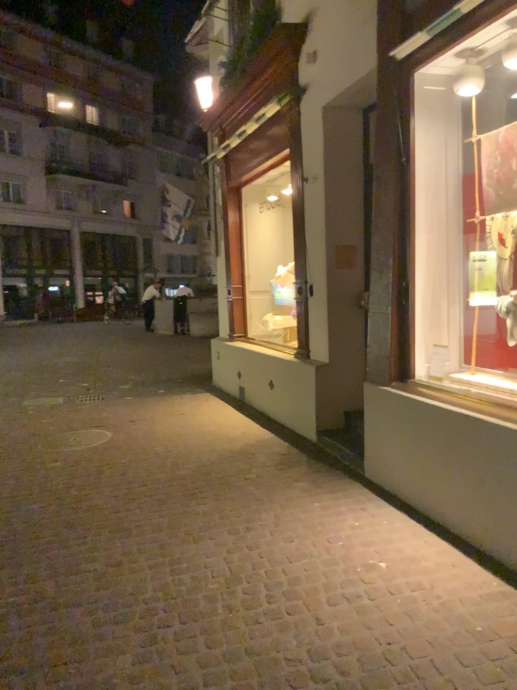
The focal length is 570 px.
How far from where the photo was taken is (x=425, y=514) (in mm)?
3439

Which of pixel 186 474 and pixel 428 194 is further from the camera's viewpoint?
pixel 186 474

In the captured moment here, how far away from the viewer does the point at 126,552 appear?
320 cm

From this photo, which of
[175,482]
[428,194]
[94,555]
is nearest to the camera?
[94,555]

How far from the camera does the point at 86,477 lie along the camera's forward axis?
4480 mm

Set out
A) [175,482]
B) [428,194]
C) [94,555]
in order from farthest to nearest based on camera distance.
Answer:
[175,482] > [428,194] > [94,555]

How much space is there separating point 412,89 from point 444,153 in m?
0.47

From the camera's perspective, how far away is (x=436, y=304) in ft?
12.5

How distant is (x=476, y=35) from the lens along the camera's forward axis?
118 inches

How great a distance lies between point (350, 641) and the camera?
2311 mm

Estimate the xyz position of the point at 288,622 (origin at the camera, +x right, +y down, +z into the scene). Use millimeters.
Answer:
(133, 1234, 2463)

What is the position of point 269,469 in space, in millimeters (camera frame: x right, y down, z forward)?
(93, 1029, 4453)

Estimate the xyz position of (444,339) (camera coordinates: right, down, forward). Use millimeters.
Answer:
(1236, 15, 3762)

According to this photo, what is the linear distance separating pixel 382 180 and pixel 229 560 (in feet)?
8.52

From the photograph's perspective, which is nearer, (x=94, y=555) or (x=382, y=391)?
(x=94, y=555)

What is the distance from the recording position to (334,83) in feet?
14.9

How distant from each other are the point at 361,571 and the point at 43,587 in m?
1.61

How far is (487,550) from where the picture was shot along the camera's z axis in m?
2.92

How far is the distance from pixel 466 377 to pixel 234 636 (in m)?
2.09

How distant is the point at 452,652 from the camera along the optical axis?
2.20 metres

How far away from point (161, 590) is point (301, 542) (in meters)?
0.82

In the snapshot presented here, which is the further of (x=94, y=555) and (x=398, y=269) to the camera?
(x=398, y=269)

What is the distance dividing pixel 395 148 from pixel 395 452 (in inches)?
79.1
